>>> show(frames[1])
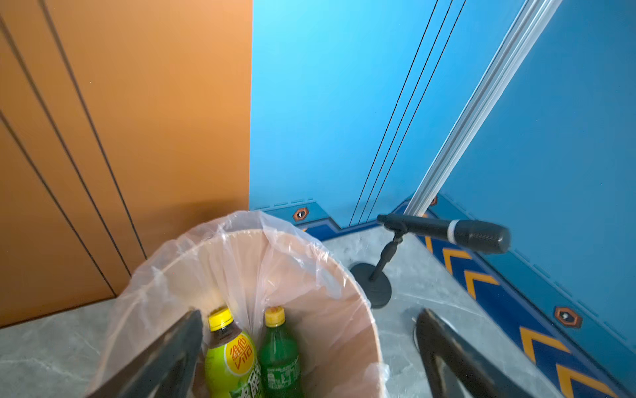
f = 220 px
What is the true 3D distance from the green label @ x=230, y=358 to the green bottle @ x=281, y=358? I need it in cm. 7.2 centimetres
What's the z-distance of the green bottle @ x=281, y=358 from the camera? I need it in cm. 31.8 centimetres
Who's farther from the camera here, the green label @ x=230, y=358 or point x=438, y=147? Point x=438, y=147
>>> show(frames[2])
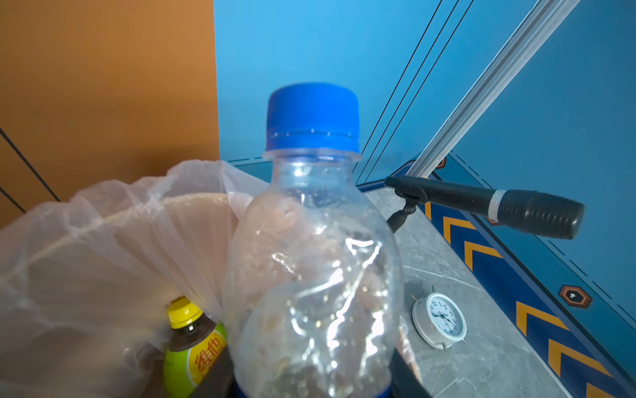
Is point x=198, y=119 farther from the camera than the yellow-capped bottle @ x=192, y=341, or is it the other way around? Point x=198, y=119
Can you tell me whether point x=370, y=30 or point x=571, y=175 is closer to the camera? Point x=370, y=30
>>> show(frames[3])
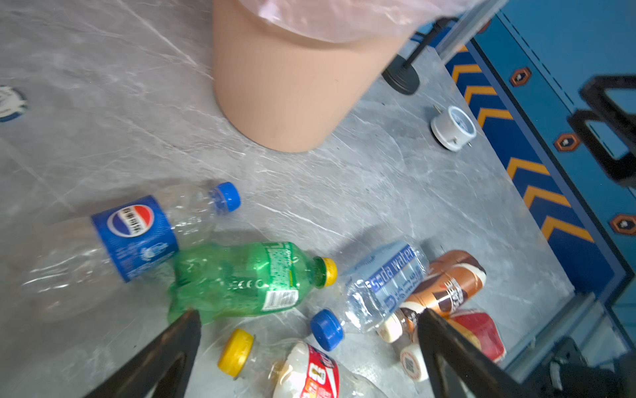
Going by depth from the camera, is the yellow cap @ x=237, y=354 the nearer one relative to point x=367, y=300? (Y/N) Y
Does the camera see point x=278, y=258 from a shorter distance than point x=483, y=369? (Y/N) N
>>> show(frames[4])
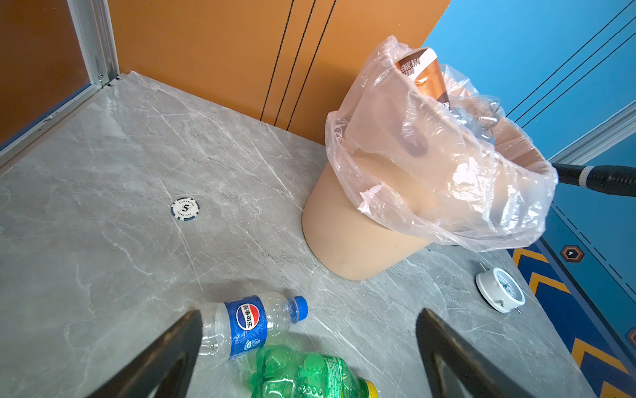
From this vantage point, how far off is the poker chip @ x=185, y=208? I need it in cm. 35.2 centimetres
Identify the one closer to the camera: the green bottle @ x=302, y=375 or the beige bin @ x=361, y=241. The green bottle
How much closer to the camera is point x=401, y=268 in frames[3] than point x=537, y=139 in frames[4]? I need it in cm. 38.3 centimetres
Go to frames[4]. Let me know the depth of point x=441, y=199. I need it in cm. 18.6 centimetres
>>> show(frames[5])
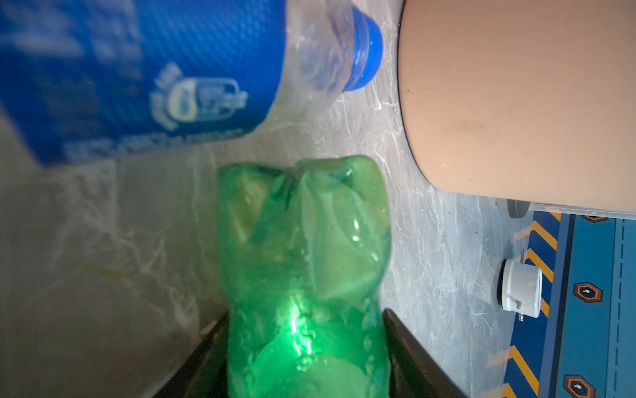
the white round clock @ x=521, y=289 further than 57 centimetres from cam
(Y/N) N
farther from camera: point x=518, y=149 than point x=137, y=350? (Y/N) Y
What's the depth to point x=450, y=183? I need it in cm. 18.4 centimetres
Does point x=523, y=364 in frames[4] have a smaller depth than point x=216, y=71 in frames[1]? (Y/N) N
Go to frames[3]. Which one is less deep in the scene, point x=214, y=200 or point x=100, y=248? Point x=100, y=248
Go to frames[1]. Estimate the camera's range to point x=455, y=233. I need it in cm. 35.3 centimetres
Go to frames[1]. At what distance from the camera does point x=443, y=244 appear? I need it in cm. 74.3 centimetres
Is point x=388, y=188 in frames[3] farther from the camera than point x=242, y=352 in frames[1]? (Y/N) Y
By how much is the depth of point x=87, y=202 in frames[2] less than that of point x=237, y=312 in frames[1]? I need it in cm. 18.5 centimetres
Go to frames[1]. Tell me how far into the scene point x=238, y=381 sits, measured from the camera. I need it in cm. 28.3 centimetres
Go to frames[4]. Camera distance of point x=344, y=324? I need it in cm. 34.8 centimetres
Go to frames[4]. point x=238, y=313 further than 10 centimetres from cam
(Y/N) Y
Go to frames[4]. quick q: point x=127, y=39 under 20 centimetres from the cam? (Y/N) N
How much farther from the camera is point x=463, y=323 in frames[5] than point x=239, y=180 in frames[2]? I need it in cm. 12.3 centimetres
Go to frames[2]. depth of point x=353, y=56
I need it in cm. 33.3 centimetres
